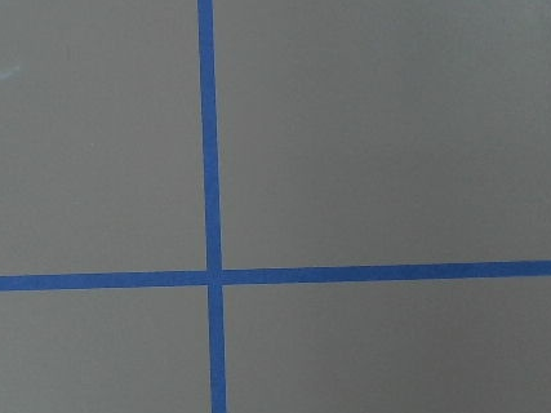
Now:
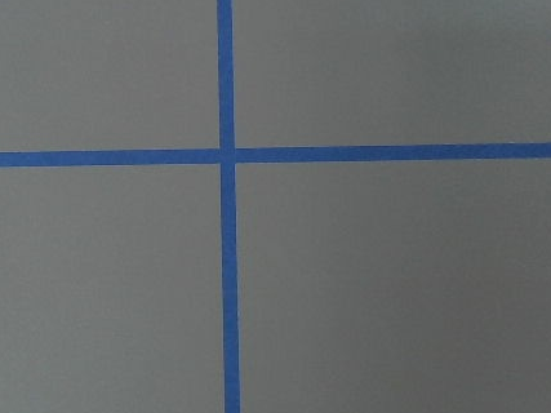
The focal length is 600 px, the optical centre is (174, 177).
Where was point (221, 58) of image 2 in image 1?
[207, 179]
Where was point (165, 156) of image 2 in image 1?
[153, 279]
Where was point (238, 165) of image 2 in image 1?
[225, 287]
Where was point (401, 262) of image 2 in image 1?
[389, 382]
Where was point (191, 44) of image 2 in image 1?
[177, 165]
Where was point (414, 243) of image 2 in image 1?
[402, 363]
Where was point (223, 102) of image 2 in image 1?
[210, 224]
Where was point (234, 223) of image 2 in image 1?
[222, 346]
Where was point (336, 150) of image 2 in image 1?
[323, 271]
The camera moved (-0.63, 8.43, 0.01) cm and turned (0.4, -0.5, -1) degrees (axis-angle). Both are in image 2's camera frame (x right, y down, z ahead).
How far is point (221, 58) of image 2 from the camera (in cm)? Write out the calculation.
Match in image 1: (207, 179)
Lens distortion: small
With the camera's turn undone = (207, 179) rotated by (-0.4, 0.5, 1) degrees = (212, 184)
Parallax in y = 184 − 58 = 126 px
Pixels from centre = 184 − 177 = 7 px
Depth = (focal length × move down − pixels from centre × move ahead) / parallax = (600 × 8.43 − 7 × 0.01) / 126 = (5058 − 0.07) / 126 = 5057.93 / 126 = 40.1 cm
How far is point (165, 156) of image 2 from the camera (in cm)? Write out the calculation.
Match in image 1: (153, 279)
Lens distortion: small
With the camera's turn undone = (153, 279) rotated by (-0.4, 0.5, 1) degrees = (156, 283)
Parallax in y = 283 − 156 = 127 px
Pixels from centre = 283 − 177 = 106 px
Depth = (focal length × move down − pixels from centre × move ahead) / parallax = (600 × 8.43 − 106 × 0.01) / 127 = (5058 − 1.06) / 127 = 5056.94 / 127 = 39.8 cm
